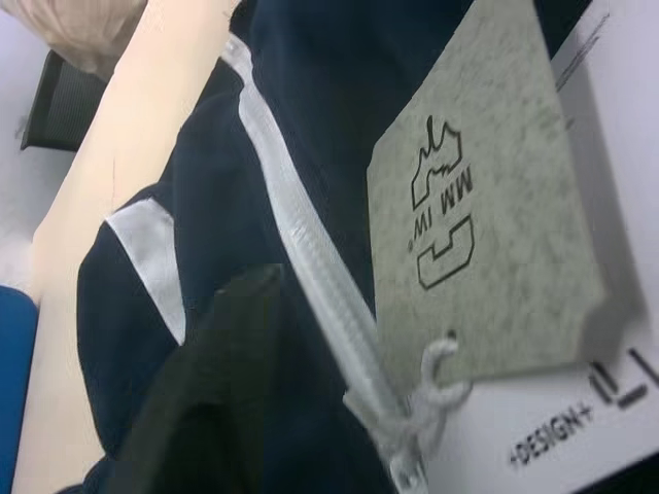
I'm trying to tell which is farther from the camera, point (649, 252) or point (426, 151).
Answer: Point (426, 151)
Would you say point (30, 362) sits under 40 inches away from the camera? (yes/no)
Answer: Yes
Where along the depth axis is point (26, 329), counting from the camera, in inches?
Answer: 20.1 inches
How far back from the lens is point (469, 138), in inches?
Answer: 3.4 inches
